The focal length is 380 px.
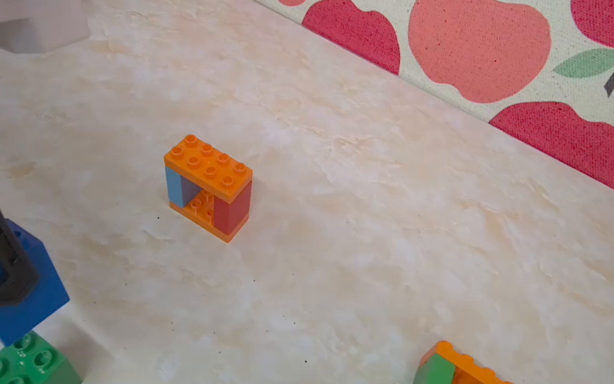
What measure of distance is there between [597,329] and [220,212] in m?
0.352

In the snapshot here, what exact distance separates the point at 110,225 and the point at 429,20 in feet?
1.544

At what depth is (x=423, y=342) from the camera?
12.10 inches

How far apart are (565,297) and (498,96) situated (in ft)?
0.922

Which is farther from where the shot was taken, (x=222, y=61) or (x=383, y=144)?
(x=222, y=61)

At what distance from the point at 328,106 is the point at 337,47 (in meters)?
0.152

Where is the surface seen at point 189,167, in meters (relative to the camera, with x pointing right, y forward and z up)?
(-0.092, 0.297, 0.018)

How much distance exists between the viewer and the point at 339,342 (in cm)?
29.4

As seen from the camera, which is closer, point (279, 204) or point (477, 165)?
point (279, 204)

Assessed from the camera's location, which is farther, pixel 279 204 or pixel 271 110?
pixel 271 110

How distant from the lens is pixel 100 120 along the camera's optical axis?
1.302 feet

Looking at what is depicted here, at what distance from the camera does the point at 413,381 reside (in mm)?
286

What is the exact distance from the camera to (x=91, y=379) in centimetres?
24.3

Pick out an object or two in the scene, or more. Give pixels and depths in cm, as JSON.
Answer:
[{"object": "green square studded brick", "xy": [27, 380], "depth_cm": 19.7}, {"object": "pale marbled counter", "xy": [343, 285], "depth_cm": 32.7}]

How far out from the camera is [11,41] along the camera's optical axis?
14.0cm

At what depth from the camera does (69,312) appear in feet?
0.876

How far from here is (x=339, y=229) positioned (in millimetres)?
367

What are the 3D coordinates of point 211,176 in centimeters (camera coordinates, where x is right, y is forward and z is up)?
(-7.4, 29.4, 1.1)
